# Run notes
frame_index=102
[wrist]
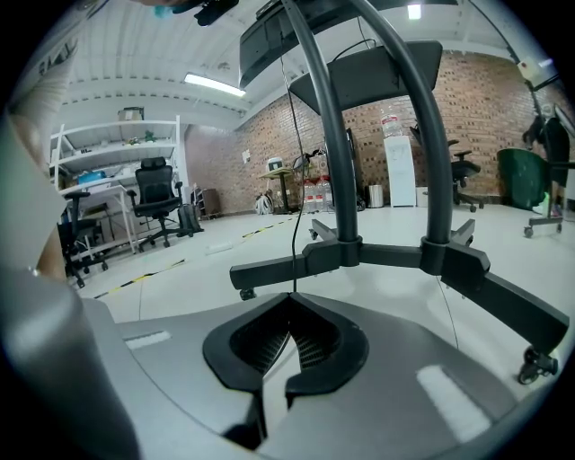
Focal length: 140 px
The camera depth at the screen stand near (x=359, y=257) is 0.3m.
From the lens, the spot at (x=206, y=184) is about 4.9m away.
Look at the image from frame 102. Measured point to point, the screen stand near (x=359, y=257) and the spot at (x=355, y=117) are 2.3m apart.
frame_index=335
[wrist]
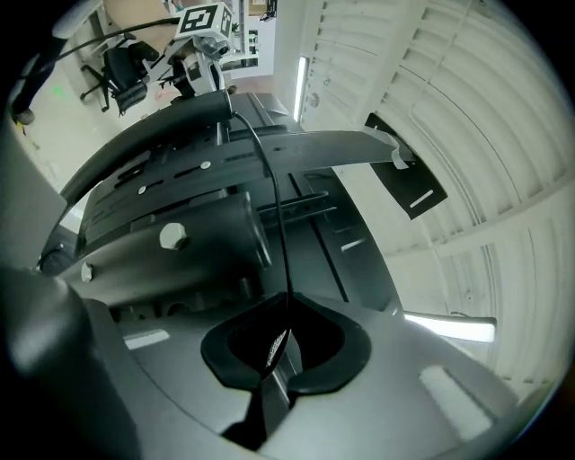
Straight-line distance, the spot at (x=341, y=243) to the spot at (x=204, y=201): 0.2m.
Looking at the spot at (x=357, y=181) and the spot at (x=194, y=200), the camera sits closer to the spot at (x=194, y=200).
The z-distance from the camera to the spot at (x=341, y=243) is 0.2m.
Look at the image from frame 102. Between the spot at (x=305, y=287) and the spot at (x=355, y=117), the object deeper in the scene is the spot at (x=355, y=117).
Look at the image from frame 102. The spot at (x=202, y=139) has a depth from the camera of 4.3m.
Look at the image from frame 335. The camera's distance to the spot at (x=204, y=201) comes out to 0.1m.
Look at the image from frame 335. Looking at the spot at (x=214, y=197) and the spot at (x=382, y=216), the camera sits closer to the spot at (x=214, y=197).
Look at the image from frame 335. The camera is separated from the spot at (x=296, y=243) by 0.2m.
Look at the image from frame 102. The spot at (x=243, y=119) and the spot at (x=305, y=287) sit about 4.1m from each other.
